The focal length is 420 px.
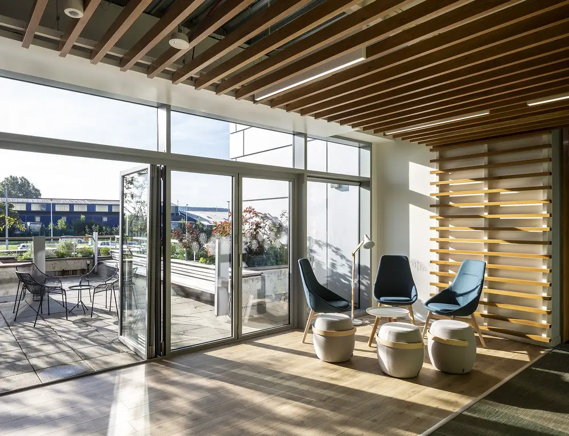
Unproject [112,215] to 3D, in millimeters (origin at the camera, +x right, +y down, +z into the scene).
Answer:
(-2678, -40, 6582)

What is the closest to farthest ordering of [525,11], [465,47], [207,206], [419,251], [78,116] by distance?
1. [525,11]
2. [465,47]
3. [78,116]
4. [207,206]
5. [419,251]

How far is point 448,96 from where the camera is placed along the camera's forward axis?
376 cm

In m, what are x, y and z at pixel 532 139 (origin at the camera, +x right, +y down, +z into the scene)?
(3.07, -0.97, 5.23)

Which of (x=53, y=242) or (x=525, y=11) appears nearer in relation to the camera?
(x=525, y=11)

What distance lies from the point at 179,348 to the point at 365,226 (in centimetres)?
345

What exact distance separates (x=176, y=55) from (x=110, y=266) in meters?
4.76

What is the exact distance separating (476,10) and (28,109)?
3.69m

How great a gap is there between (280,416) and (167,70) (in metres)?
2.87

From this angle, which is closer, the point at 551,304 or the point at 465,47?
the point at 465,47

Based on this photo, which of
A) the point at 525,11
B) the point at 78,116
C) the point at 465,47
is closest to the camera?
the point at 525,11

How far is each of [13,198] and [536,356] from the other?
21.8 ft

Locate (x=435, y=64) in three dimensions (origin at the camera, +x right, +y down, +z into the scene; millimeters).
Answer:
(1063, -1087, 2988)

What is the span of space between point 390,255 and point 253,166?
94.3 inches

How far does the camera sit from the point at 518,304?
5.35 m

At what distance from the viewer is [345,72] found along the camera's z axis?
3.37 m

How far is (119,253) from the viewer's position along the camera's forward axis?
16.1 ft

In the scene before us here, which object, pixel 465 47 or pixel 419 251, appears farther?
pixel 419 251

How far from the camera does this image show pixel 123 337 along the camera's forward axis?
16.4 feet

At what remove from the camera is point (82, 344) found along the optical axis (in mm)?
5000

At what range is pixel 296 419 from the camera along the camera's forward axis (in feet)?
10.5

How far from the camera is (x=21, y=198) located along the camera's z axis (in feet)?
18.2

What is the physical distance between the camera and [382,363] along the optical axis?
4094 millimetres
